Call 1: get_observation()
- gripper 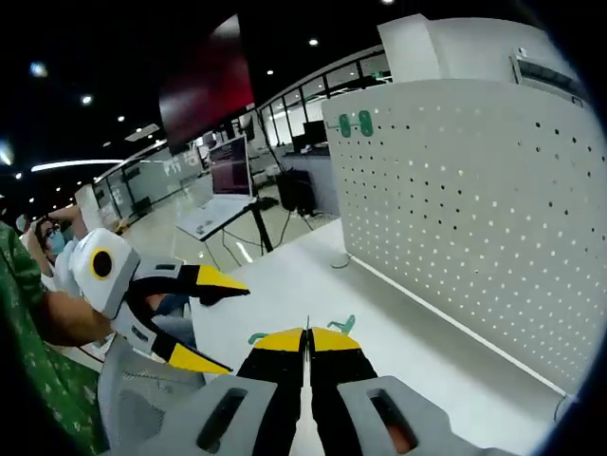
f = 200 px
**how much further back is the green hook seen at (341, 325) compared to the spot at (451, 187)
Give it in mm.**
131

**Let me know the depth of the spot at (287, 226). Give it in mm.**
2591

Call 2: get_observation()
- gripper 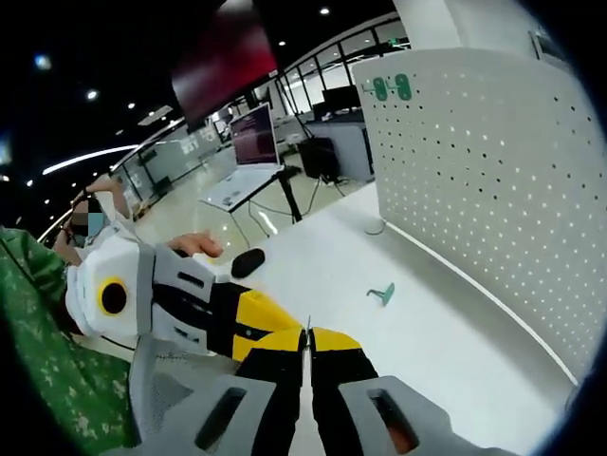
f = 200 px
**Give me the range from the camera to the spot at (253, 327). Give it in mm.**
118

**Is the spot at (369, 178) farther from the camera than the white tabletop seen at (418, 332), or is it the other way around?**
spot at (369, 178)

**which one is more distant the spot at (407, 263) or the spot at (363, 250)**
spot at (363, 250)

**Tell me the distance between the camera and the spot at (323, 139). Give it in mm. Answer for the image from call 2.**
2392

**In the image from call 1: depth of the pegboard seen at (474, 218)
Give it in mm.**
187

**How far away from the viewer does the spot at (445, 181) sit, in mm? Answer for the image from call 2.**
252

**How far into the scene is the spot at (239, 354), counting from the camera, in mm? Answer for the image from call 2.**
115

